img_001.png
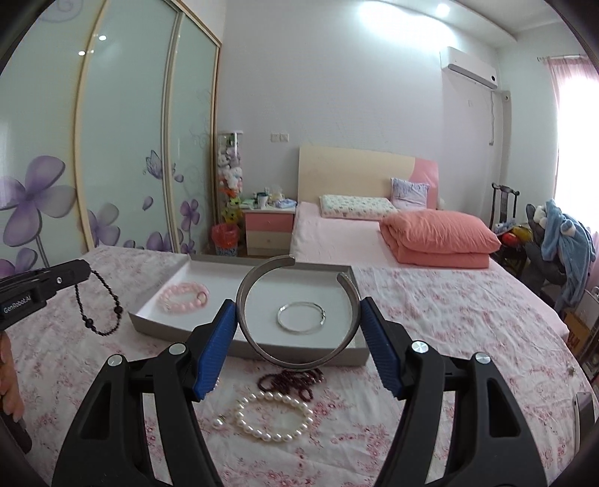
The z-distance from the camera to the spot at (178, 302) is 337 mm.
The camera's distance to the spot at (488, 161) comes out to 2030 mm.
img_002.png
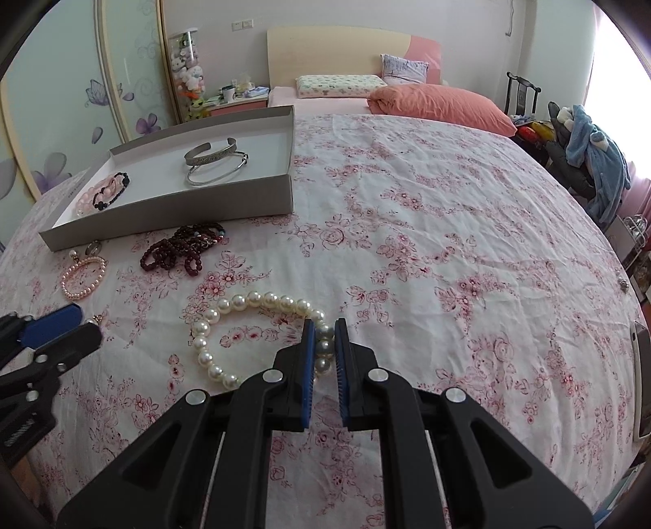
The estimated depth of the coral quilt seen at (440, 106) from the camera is 871 mm.
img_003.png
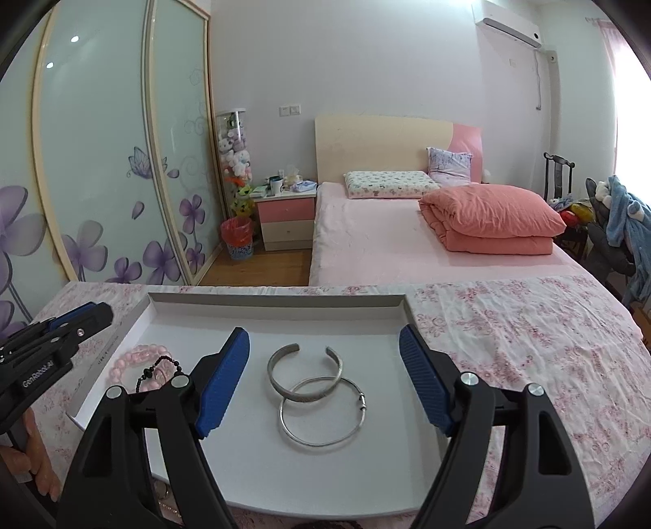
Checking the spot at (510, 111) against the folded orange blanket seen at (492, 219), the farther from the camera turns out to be the spot at (510, 111).
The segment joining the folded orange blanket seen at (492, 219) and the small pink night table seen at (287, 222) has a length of 1426 mm.
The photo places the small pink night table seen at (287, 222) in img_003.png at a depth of 1891 mm.
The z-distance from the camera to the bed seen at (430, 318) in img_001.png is 321 mm.
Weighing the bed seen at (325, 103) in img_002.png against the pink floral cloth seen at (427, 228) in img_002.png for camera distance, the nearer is the pink floral cloth.
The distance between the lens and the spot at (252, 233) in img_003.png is 1963 mm.
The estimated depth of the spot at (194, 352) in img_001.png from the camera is 70 mm.
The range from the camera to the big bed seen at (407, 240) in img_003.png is 1111 mm.
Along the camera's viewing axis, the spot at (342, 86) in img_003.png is 1672 mm out.
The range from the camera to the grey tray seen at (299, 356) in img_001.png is 238 mm.
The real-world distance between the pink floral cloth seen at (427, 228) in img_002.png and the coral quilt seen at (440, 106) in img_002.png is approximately 1058 mm.
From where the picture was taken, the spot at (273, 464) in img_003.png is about 139 mm away.
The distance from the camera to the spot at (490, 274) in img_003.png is 851 mm.
